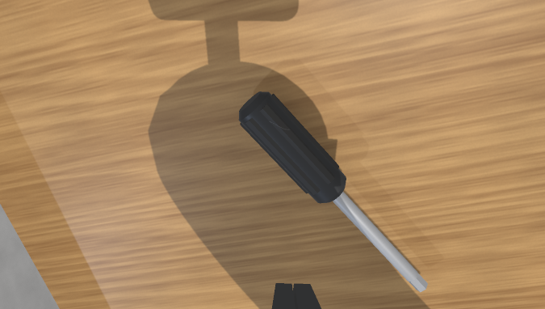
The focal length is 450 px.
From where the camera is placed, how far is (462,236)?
0.818 ft

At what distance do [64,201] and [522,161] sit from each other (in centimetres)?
25.4

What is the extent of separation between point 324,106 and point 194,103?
67 mm

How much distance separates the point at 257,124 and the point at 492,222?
0.139m

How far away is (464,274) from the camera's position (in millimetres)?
260

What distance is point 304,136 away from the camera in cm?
21.9

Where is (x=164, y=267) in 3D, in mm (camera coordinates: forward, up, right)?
(280, -70, -68)

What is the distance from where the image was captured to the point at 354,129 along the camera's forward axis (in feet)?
0.751

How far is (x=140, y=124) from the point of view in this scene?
240 millimetres

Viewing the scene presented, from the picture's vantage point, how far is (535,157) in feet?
0.741

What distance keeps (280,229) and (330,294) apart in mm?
55

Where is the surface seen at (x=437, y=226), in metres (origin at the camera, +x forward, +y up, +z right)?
(0.248, -0.039, 0.091)

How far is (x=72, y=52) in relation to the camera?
8.92 inches

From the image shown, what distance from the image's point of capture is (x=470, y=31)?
0.204 metres
